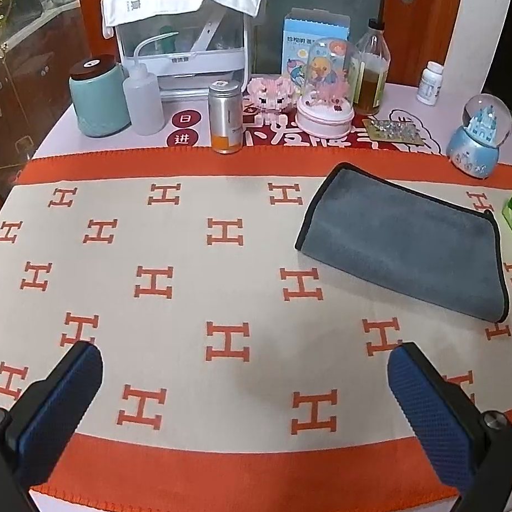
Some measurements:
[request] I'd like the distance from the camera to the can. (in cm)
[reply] 46.1cm, roughly.
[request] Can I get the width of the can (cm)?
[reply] 5.1cm, roughly.
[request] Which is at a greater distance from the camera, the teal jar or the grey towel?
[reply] The teal jar, by depth.
